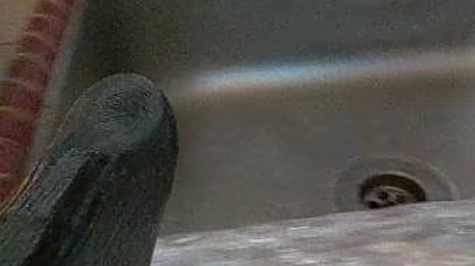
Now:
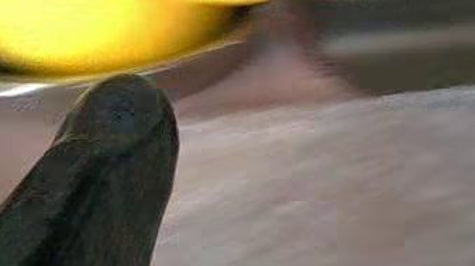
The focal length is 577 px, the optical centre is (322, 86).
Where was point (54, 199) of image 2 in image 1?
on the gripper
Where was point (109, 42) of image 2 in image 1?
out of view
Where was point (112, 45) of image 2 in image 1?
out of view
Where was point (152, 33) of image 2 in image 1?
out of view
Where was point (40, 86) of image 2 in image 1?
out of view
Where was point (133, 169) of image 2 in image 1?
on the gripper
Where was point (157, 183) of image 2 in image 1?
on the gripper
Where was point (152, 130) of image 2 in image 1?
on the gripper
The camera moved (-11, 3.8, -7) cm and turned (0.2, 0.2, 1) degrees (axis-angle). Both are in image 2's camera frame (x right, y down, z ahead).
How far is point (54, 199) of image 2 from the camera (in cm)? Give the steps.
In image 1: it moves with the camera, so can't triangulate
Estimated depth: about 6.5 cm
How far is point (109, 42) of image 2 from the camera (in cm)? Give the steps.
In image 1: out of view, so can't triangulate
Estimated depth: about 20.4 cm
